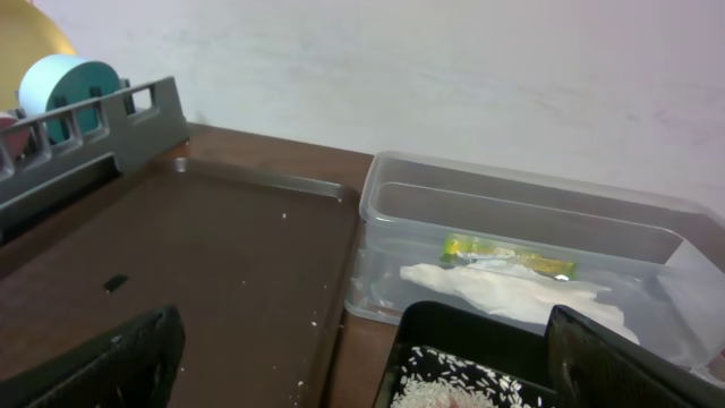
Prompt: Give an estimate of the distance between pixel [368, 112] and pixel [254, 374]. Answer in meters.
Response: approx. 0.426 m

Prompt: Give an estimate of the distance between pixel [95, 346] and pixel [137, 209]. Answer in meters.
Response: approx. 0.393 m

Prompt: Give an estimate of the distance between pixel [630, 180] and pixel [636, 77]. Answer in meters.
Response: approx. 0.156 m

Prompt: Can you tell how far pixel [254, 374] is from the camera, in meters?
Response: approx. 0.258 m

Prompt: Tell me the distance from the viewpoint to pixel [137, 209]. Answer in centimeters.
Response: approx. 40.8 cm

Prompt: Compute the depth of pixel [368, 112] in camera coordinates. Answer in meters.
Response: approx. 0.581 m

